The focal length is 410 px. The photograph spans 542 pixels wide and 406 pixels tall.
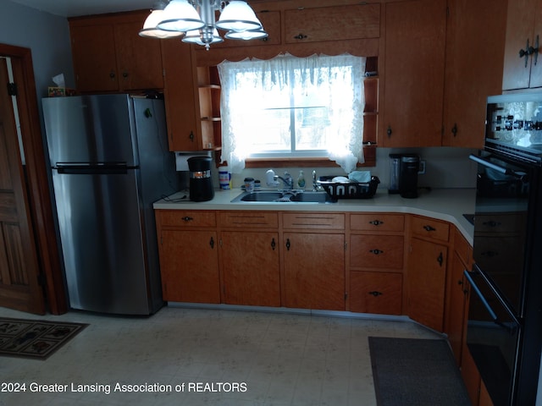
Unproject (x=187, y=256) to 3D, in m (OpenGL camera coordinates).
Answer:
(-0.64, -0.41, -3.17)

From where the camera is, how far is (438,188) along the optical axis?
3.26 metres

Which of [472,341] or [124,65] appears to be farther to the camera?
[124,65]

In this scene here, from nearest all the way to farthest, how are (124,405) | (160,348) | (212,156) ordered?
(124,405), (160,348), (212,156)

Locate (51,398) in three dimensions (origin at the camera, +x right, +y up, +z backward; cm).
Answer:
(-122, -109, -229)

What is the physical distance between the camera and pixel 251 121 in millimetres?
3471

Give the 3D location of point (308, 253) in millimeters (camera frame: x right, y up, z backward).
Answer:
(271, -362, -2977)

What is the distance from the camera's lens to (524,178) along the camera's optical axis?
4.20 ft

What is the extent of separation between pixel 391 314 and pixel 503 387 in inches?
59.8

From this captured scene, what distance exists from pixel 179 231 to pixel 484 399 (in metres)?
2.21

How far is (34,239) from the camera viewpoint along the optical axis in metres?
3.16

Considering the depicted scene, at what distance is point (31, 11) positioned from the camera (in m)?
2.96

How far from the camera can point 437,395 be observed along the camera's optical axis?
86.9 inches

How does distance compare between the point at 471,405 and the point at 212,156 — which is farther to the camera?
the point at 212,156

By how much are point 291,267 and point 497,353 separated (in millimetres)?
1653

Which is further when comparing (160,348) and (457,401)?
(160,348)

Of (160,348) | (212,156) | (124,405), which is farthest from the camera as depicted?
(212,156)

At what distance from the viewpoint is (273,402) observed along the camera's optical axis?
86.9 inches

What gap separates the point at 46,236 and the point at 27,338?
74 cm

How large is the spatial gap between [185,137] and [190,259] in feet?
3.13

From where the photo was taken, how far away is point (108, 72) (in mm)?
3270

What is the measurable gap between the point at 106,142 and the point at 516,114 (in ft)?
8.11

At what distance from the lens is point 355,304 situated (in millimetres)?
2982
